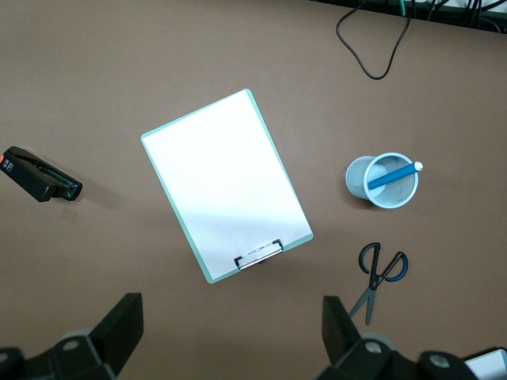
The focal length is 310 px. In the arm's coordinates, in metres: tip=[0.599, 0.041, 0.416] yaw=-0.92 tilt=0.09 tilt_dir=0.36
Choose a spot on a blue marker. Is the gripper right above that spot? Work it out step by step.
Blue marker: pixel (393, 175)
Going straight down, the gripper lands at: (242, 215)
Offset right in the picture ≈ 0.249 m
Offset up in the picture ≈ 0.072 m
Picture right, in the arm's axes = (cos(yaw), sin(yaw)) = (cos(-0.92), sin(-0.92)) = (0.606, -0.796)
Picture up, in the arm's axes = (-sin(yaw), cos(yaw)) = (0.796, 0.606)
Move = offset right · picture right + offset up · picture up = 0.249 · (0.606, -0.796) + 0.072 · (0.796, 0.606) = (0.208, -0.155) m
Goal = tip + move = (0.599, 0.041) + (0.208, -0.155) = (0.807, -0.114) m
Length of the move = √(0.208² + (-0.155)²) = 0.259 m
Lined up (within 0.02 m)? 0.259 ≥ 0.02, so no
